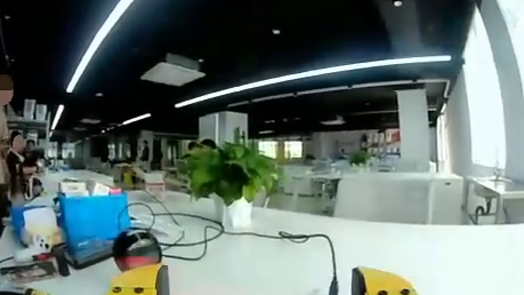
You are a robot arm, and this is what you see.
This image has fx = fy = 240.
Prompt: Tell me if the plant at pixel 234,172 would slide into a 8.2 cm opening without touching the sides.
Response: No.

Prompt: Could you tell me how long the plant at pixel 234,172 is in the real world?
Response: 30.3 cm.

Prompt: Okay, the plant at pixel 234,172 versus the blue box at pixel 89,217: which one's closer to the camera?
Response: The blue box.

